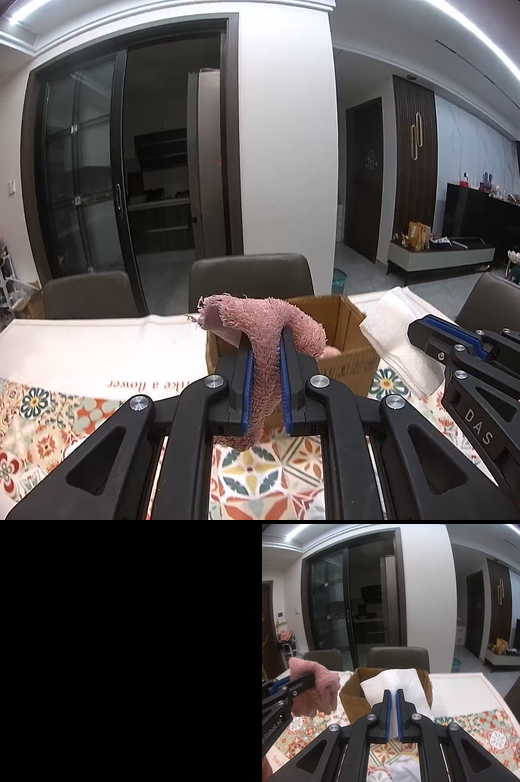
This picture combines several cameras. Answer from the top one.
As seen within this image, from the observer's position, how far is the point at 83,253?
4.639 ft

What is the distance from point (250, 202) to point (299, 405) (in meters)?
1.373

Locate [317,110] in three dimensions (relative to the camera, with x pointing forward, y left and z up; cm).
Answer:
(123.8, -33.0, 89.4)

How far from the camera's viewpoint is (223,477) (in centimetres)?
23.3

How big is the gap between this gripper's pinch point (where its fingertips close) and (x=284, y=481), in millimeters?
272

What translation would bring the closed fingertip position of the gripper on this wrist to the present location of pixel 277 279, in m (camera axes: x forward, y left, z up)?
(0.609, -0.051, -0.017)

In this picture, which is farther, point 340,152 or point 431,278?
point 340,152

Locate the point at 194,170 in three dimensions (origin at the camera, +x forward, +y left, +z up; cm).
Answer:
(151.4, 43.0, 59.3)

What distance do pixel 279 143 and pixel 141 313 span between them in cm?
145.9

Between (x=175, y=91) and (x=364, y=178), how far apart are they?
9.395ft

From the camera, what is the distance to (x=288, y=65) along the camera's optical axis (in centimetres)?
111.7

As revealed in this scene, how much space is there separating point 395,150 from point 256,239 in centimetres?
197.0

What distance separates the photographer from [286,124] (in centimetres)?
125.4

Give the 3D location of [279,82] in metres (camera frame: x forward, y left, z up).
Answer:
(1.153, -0.104, 1.035)

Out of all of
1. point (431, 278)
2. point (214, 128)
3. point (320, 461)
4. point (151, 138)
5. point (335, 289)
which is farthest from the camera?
point (151, 138)

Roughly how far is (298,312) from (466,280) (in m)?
3.363

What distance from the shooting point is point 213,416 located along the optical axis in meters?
0.063

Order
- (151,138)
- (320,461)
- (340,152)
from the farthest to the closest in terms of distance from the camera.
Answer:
(340,152), (151,138), (320,461)

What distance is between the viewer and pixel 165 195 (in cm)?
333.3

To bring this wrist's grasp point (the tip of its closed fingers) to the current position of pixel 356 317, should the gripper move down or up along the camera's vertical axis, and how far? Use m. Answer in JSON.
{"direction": "down", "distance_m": 0.051}

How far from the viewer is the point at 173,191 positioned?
131.48 inches

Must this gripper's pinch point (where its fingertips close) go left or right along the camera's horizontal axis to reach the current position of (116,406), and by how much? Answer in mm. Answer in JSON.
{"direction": "left", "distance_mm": 270}

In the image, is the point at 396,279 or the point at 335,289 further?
the point at 396,279

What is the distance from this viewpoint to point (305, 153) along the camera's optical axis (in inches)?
52.11

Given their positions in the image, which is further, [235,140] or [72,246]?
[72,246]

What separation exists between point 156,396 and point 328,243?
1.373 m

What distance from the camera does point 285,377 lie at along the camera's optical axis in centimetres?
7.9
